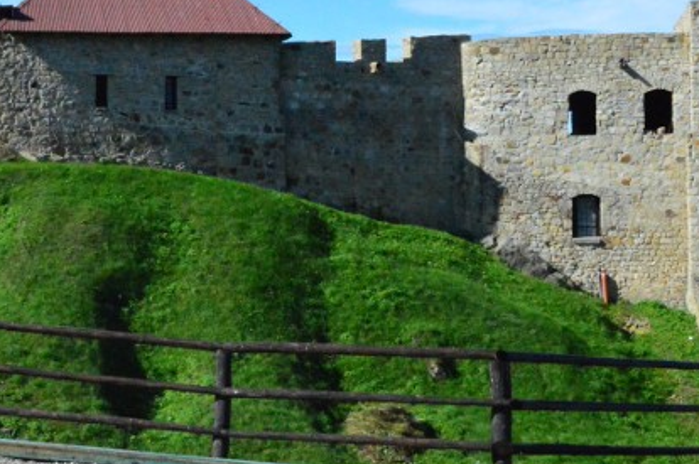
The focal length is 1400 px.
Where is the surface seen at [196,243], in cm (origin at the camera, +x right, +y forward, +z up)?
(-288, 2625, -22)

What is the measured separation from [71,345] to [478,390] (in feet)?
22.5

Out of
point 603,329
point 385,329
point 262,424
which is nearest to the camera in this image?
point 262,424

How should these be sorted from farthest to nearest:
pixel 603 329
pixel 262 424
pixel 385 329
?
pixel 603 329 → pixel 385 329 → pixel 262 424

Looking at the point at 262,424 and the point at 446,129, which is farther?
the point at 446,129

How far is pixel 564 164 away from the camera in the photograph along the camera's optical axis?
32980 mm

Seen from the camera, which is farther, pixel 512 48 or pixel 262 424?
pixel 512 48

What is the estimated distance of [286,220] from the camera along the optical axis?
1088 inches

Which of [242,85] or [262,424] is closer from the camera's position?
[262,424]

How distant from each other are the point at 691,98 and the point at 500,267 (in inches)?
233

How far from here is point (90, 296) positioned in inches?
939

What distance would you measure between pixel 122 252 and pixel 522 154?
11442 millimetres

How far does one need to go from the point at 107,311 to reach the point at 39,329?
12.6 meters

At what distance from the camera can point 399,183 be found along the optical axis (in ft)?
109

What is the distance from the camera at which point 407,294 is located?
2598cm

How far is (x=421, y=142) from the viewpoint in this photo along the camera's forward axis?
33.3 meters

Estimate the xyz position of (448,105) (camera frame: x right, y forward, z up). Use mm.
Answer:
(2341, 33325, 3016)

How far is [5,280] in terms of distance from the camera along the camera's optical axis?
2404 centimetres

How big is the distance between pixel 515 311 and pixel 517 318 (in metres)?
0.46

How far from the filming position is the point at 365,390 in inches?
913

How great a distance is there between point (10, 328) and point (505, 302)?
1663cm

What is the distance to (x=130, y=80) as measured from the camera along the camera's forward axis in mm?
31357

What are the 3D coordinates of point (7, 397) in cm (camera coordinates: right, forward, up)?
(-496, 2012, -241)
